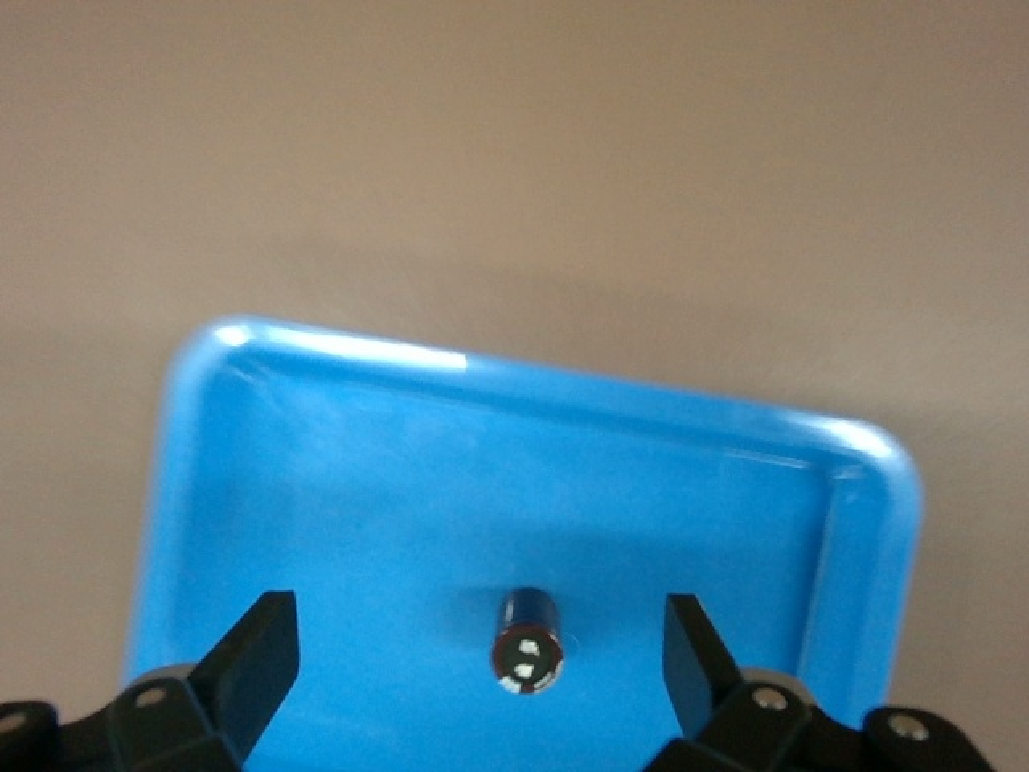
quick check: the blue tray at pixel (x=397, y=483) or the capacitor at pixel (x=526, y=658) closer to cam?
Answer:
The capacitor
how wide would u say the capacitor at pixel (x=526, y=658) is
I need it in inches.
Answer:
1.0 inches
